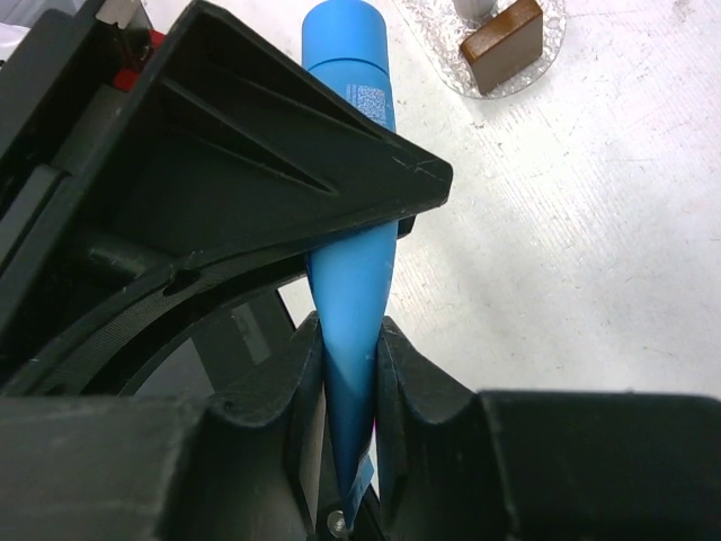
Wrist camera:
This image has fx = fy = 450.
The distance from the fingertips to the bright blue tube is 91 millimeters.
